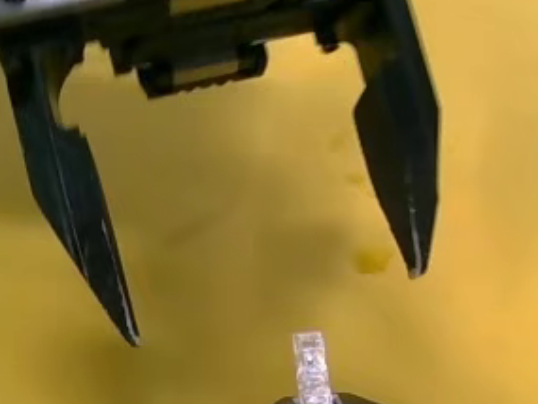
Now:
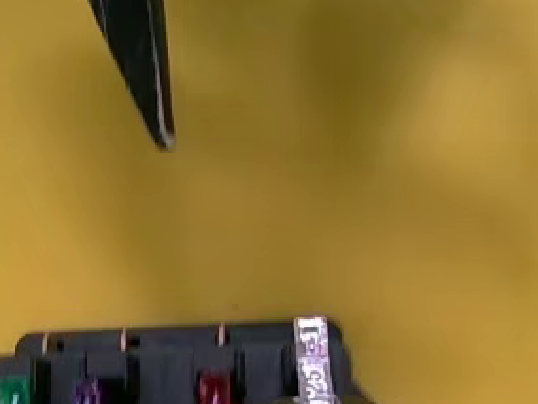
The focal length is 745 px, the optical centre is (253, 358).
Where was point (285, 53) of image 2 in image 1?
[230, 325]
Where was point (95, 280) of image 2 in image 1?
out of view
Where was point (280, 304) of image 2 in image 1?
out of view
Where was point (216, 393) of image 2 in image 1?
out of view
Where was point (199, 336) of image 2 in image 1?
out of view
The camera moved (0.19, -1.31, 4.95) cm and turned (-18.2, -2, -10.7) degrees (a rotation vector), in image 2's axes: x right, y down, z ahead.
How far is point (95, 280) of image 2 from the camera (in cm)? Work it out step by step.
In image 1: out of view, so can't triangulate
Depth: about 16.2 cm
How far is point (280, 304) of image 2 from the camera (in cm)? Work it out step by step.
In image 1: out of view, so can't triangulate
Depth: about 16.1 cm
